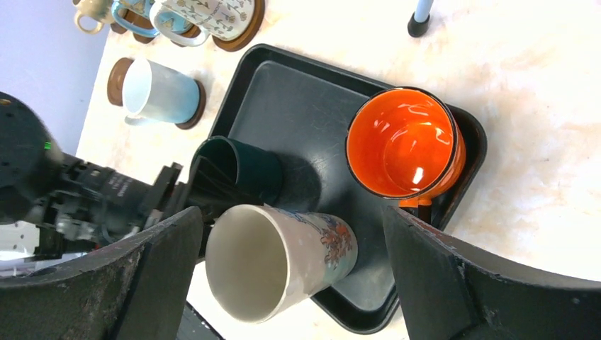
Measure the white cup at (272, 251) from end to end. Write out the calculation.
Physical span ≈ 14.3 cm
Opposite edges: (209, 285), (336, 217)
Span in pixels = √((336 - 209)² + (285 - 217)²) = 144 px
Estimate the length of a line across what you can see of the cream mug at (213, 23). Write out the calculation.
Physical span ≈ 13.6 cm
Opposite edges: (152, 23), (249, 23)
Span in pixels = 249 - 152 = 97 px
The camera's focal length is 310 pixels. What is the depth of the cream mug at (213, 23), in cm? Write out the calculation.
Distance from the camera = focal length · physical span / span in pixels = 310 · 13.6 / 97 = 43.5 cm
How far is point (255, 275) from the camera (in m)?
0.277
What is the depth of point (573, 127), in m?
0.246
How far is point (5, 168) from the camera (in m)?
0.167
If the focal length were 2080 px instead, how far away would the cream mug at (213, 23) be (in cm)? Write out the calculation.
Distance from the camera = focal length · physical span / span in pixels = 2080 · 13.6 / 97 = 291.6 cm
